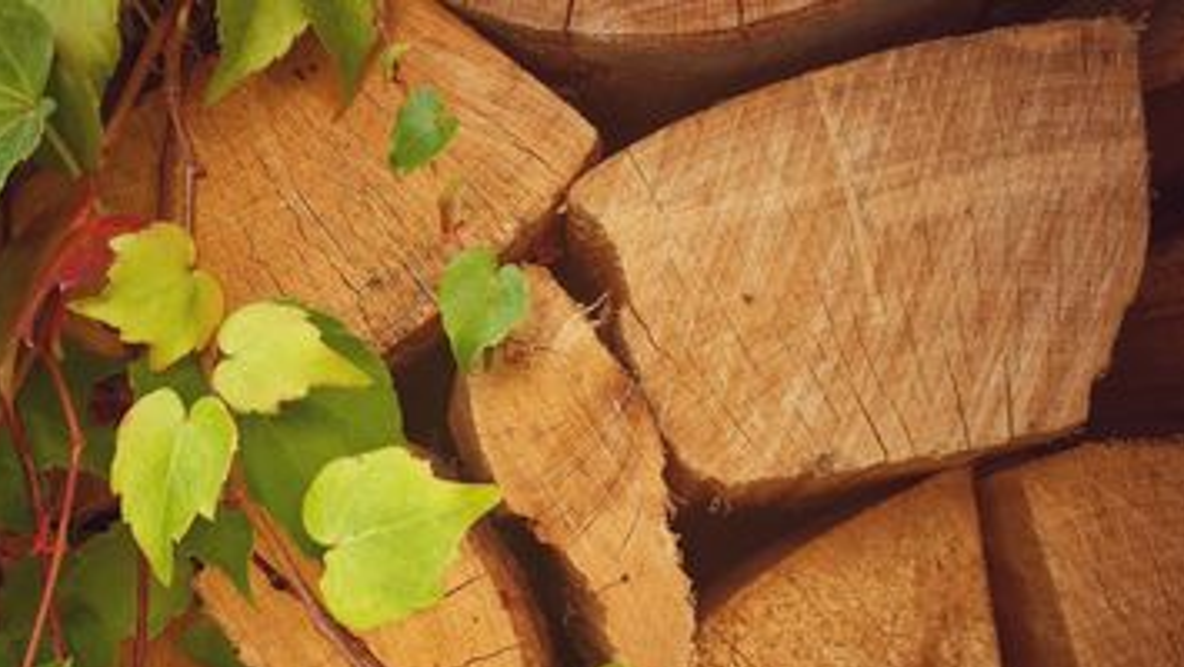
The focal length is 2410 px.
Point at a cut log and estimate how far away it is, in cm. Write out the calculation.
Pixel: (878, 261)
Edges: (632, 361), (1138, 148)
Size in pixels = √((1138 - 632)² + (361 - 148)²) = 549 px
Real size ≈ 14.2 cm
Distance = focal length × real size / size in pixels = 2410 × 14.2 / 549 = 62.3 cm
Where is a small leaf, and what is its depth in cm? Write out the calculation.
Pixel: (388, 535)
Edges: (338, 618), (428, 468)
Size in pixels = √((428 - 338)² + (618 - 468)²) = 175 px
Real size ≈ 4.3 cm
Distance = focal length × real size / size in pixels = 2410 × 4.3 / 175 = 59.2 cm
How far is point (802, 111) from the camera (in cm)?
62.2
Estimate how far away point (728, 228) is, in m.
0.620
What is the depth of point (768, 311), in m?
0.623
